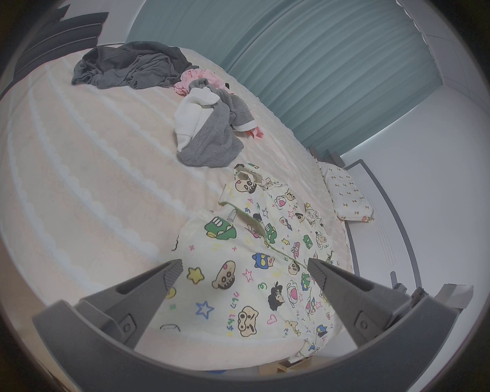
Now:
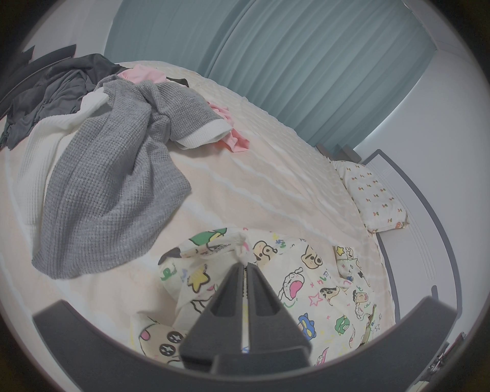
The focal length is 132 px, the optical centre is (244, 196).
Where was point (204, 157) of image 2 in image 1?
[242, 137]
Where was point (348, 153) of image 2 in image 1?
[334, 158]
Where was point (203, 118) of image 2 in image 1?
[249, 119]
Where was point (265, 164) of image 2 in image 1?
[270, 149]
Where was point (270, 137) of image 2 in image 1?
[274, 134]
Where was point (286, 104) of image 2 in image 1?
[290, 108]
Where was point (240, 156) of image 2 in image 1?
[257, 141]
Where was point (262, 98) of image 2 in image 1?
[271, 99]
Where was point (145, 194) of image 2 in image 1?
[231, 144]
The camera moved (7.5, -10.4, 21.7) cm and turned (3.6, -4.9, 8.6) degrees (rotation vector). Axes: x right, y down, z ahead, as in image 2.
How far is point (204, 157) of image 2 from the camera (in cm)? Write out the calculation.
In image 1: (242, 137)
Lens distortion: small
Without the rotation = (242, 137) rotated by (-3.6, 4.9, -8.6) degrees = (245, 147)
Parallax in x = 245 - 204 = 41 px
Pixels from centre = 245 - 244 = 1 px
Depth = (focal length * move right - pixels from centre * move ahead) / parallax = (132 * 7.5 - 1 * 21.7) / 41 = (990 - 21.7) / 41 = 968.3 / 41 = 23.6 cm
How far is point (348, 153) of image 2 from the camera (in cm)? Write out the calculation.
In image 1: (334, 158)
Lens distortion: too large to triangulate
Depth ≈ 107.9 cm
